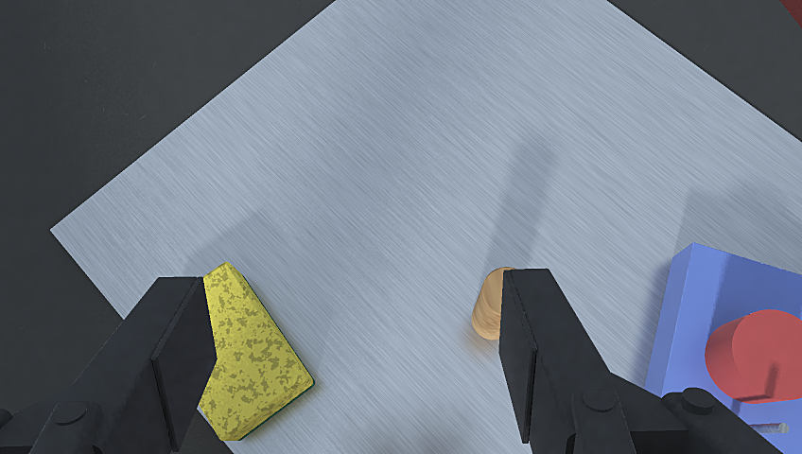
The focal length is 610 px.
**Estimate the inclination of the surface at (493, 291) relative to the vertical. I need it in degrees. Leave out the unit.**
90

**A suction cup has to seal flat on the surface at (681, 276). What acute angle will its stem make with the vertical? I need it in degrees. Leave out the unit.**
90

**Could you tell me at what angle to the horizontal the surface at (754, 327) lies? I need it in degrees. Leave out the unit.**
0

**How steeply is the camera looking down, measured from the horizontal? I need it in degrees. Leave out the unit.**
71

